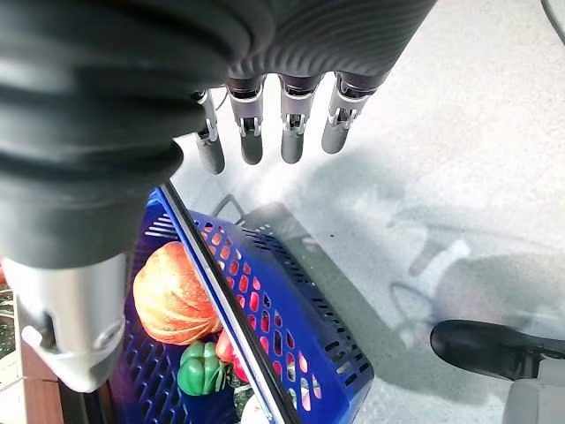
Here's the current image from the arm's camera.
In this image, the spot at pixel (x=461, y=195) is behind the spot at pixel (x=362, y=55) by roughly 44 centimetres.
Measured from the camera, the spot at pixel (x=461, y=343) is 46 centimetres away.
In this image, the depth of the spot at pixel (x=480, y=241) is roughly 50 centimetres.
